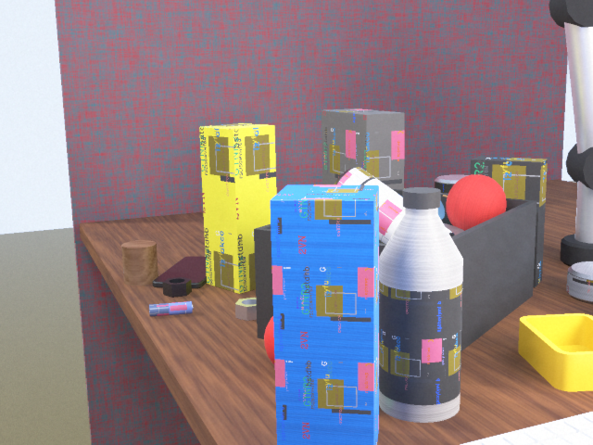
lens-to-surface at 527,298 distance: 920 mm
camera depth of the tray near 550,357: 674 mm
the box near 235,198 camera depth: 944 mm
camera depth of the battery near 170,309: 885 mm
